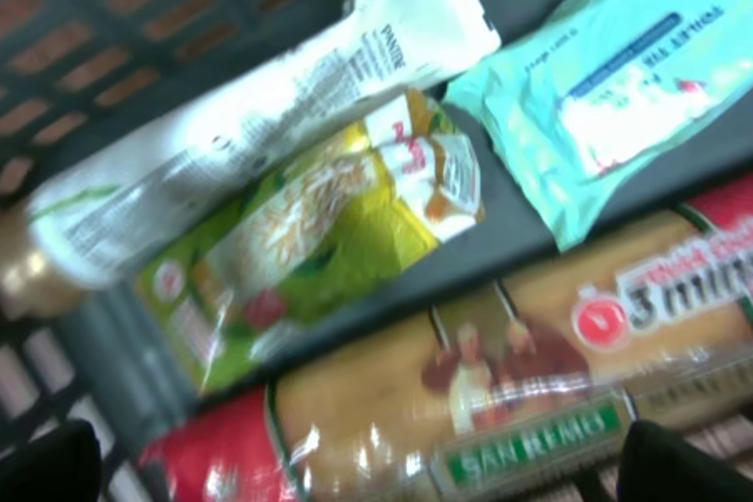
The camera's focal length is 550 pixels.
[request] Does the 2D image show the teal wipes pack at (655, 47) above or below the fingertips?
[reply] above
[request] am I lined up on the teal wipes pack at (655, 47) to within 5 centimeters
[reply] nope
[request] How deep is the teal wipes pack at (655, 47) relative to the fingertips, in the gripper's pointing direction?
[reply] ~0.133 meters
